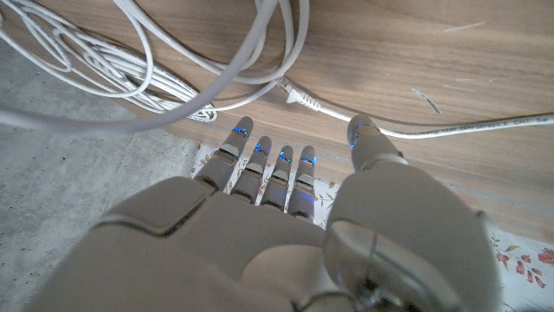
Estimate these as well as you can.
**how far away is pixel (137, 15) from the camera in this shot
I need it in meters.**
0.146 meters

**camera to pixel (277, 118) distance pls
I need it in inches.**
10.3 inches

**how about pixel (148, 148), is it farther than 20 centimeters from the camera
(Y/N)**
Y

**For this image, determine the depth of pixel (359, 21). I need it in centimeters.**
10.3 centimeters

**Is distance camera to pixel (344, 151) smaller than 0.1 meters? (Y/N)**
N

